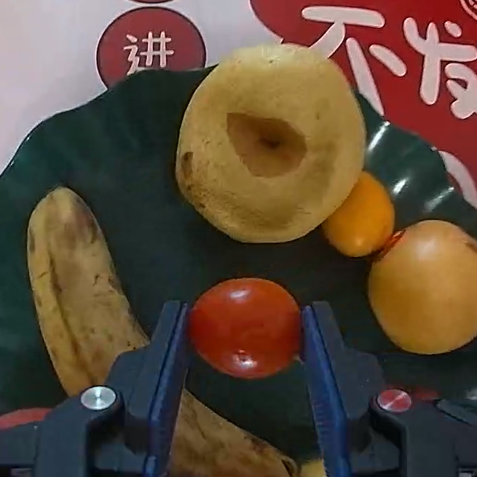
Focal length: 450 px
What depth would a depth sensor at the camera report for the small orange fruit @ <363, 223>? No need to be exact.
17 cm
